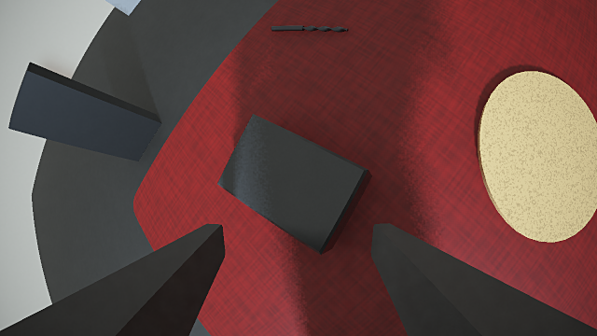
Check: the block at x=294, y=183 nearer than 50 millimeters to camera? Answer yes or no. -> No
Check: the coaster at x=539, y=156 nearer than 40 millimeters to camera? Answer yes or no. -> No
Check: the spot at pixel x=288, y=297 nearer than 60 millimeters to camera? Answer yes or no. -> No
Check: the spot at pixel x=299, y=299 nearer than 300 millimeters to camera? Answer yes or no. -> Yes
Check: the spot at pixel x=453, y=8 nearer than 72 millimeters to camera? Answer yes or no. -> No
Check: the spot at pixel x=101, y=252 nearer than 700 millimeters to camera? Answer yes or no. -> No
